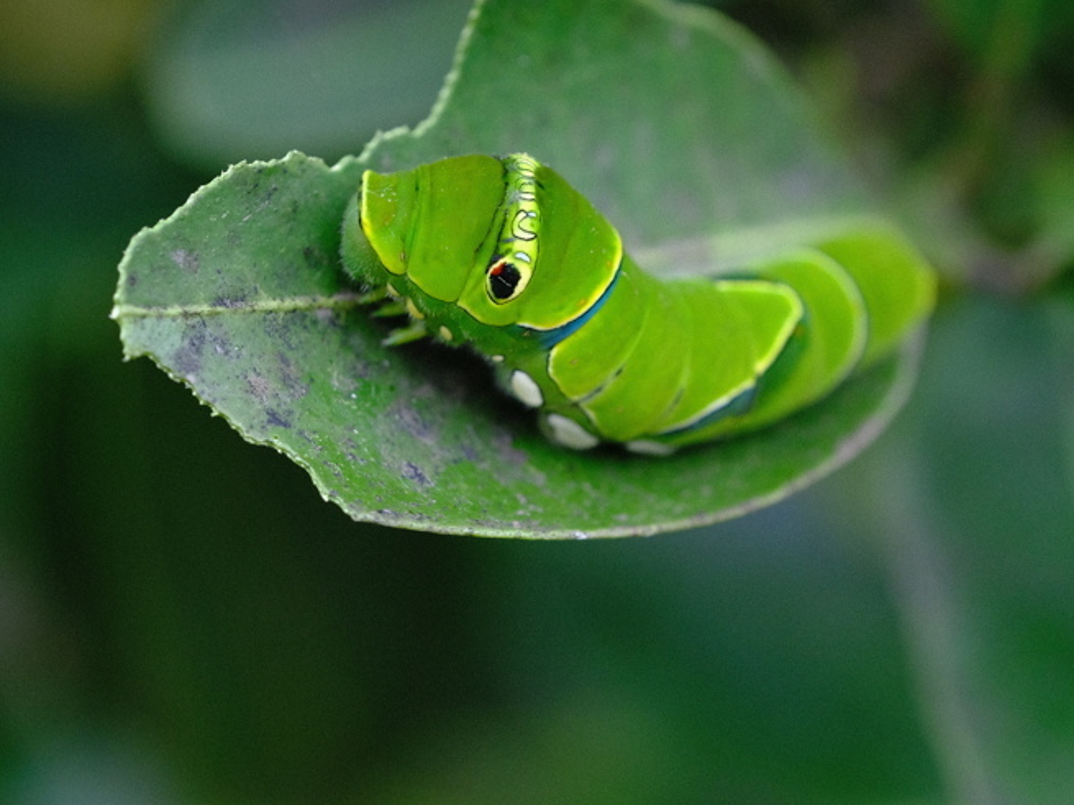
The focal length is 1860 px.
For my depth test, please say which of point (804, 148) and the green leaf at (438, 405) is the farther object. point (804, 148)
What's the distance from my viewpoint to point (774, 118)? 13.5 cm
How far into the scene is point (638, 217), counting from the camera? 12.3 cm
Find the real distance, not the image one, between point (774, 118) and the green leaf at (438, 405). 3.9 cm
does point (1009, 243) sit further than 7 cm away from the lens yep
